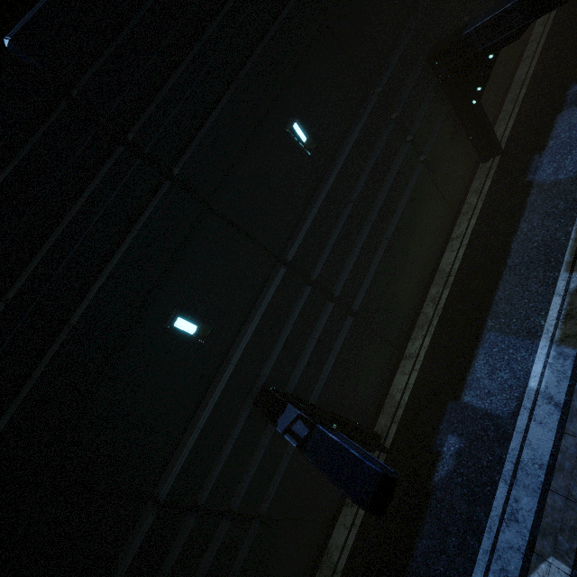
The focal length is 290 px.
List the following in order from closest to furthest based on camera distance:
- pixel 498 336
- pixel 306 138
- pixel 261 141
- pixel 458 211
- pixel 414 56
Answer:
pixel 261 141 < pixel 306 138 < pixel 498 336 < pixel 414 56 < pixel 458 211

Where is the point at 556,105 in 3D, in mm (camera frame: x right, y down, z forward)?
(10096, -6906, 10859)

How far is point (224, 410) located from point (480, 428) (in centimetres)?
666

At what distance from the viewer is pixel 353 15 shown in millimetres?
8102

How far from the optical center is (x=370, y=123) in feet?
27.8

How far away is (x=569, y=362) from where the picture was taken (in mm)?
6992

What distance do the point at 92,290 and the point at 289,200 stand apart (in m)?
4.79

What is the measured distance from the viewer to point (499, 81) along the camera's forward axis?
1283 cm

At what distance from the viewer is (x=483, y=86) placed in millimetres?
9703

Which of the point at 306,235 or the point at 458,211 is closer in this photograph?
the point at 306,235

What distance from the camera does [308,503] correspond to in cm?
853

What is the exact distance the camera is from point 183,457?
6.24m

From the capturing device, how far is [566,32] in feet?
40.3

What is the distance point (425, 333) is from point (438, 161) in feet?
20.3

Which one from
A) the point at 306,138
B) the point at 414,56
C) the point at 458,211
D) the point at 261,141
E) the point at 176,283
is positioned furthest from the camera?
the point at 458,211

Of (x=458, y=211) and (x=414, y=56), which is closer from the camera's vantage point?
(x=414, y=56)

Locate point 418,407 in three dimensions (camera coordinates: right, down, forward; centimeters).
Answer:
(405, 369, 898)

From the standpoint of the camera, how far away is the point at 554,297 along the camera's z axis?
7855 millimetres

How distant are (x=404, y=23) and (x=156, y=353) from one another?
12188mm

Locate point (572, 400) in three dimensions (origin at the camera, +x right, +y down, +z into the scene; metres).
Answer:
(6.49, 2.57, 6.60)

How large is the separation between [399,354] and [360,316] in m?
2.69

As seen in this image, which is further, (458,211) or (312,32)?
(458,211)

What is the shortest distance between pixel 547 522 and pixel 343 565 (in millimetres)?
5406
